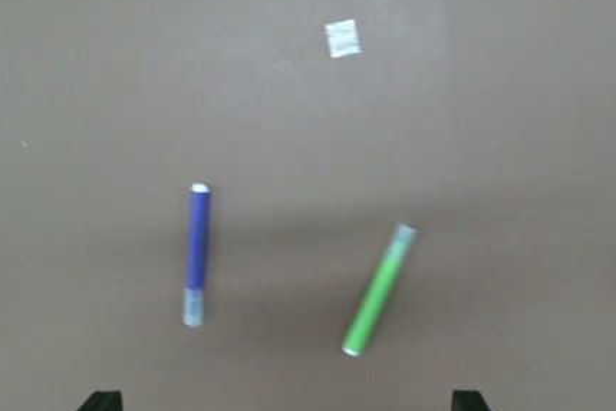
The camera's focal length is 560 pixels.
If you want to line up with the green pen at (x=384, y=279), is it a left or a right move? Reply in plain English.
For the green pen at (x=384, y=279), it's right.
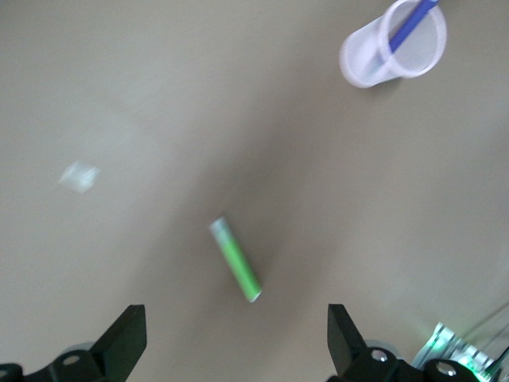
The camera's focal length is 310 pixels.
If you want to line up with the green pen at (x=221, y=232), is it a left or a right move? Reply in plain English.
For the green pen, it's left.
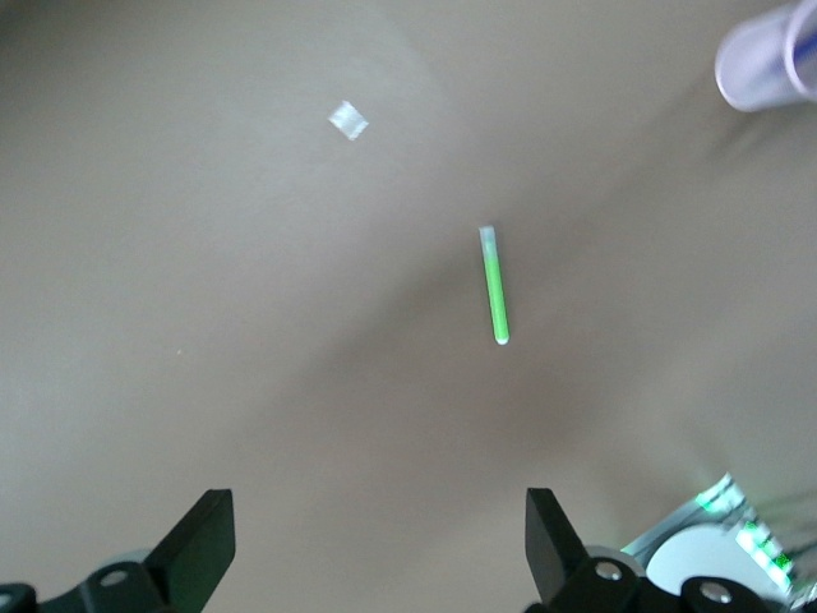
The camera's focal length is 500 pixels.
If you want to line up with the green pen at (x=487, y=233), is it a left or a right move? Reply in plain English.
For the green pen, it's right.
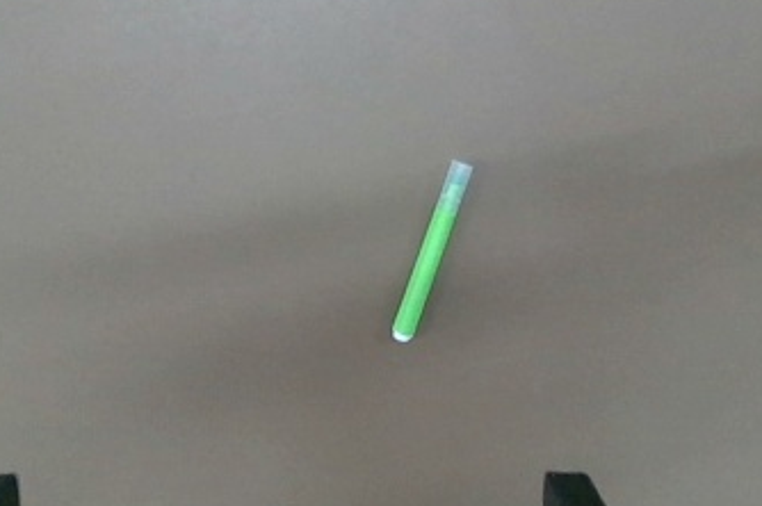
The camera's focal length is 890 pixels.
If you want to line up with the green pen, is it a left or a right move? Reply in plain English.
For the green pen, it's right.
